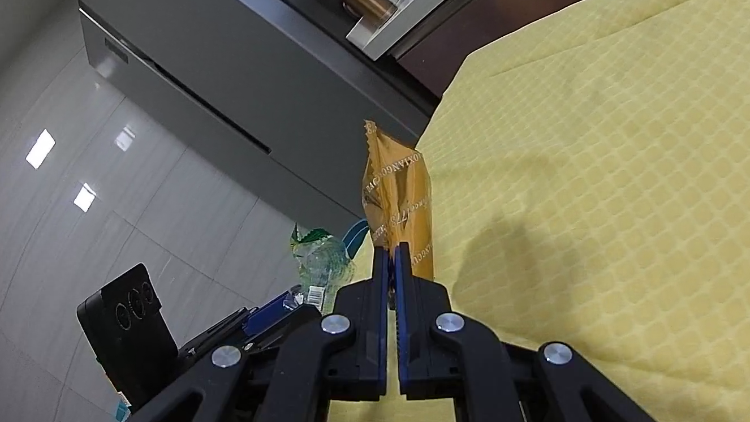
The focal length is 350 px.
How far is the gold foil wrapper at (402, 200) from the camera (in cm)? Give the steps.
Real size: about 2.8 cm
Endpoints: (362, 202), (431, 199)
Size in the image = sqrt((431 - 362)^2 + (202 - 199)^2) = 69 px
Depth = focal length * real size / size in the image = 350 * 2.8 / 69 = 14.2 cm
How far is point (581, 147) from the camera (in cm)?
18.9
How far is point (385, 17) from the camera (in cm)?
70.0
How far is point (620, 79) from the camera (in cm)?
18.7
